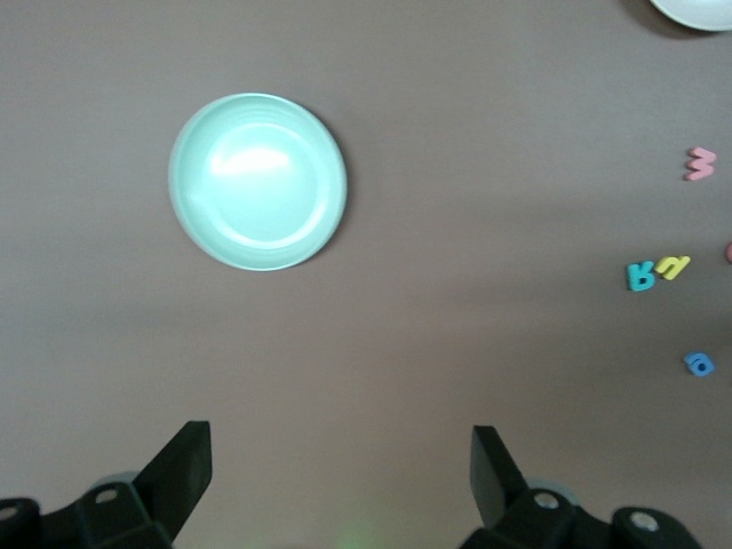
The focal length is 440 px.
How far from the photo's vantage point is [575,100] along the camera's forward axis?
49.4cm

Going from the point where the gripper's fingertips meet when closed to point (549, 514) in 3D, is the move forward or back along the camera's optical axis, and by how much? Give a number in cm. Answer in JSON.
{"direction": "back", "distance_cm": 6.5}

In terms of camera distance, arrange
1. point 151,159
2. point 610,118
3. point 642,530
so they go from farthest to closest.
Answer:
point 151,159 > point 610,118 > point 642,530

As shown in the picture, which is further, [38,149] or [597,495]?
[597,495]

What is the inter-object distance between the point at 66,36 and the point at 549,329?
0.667 meters

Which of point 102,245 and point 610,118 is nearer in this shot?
point 610,118

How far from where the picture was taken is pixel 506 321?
0.559m

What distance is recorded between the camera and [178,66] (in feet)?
1.647

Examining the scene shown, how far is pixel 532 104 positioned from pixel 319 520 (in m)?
0.625

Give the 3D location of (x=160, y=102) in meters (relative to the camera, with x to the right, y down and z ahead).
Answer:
(-0.243, -0.206, 0.512)

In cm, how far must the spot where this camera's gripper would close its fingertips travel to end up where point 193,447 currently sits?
5.3

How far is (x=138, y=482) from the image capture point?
116mm

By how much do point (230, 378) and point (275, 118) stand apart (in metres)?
0.338

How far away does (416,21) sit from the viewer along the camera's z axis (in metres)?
0.481

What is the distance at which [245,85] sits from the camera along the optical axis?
504mm

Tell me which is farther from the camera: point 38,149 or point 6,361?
point 6,361

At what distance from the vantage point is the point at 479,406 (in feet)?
1.932

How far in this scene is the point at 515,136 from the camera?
50.5cm

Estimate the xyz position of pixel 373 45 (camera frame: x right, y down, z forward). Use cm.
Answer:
(0.4, -25.9, 48.8)

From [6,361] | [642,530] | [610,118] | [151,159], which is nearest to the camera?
[642,530]

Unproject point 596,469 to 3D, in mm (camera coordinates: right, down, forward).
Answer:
(312, 262, 605)

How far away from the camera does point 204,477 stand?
0.478ft

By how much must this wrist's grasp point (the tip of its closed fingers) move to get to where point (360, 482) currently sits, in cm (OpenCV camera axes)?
(-0.2, 22.5, 46.1)

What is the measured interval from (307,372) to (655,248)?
1.509 feet

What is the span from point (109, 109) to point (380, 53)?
0.323m

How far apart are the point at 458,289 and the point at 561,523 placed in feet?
1.514

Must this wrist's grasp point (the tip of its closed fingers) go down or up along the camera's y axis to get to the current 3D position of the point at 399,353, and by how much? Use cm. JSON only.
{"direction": "down", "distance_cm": 3.4}
